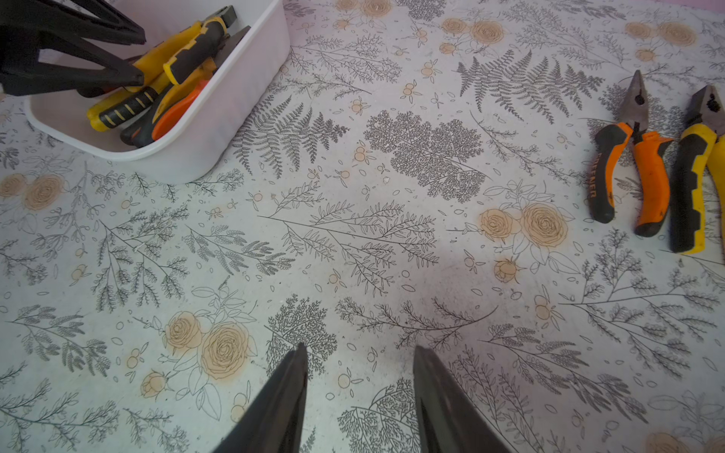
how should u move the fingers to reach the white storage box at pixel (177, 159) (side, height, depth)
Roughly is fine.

15 cm to the left, 4 cm up and 15 cm forward.

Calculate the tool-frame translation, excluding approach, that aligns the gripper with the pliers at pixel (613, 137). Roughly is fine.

23 cm to the right and 5 cm up.

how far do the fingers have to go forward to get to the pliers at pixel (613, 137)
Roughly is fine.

18 cm.

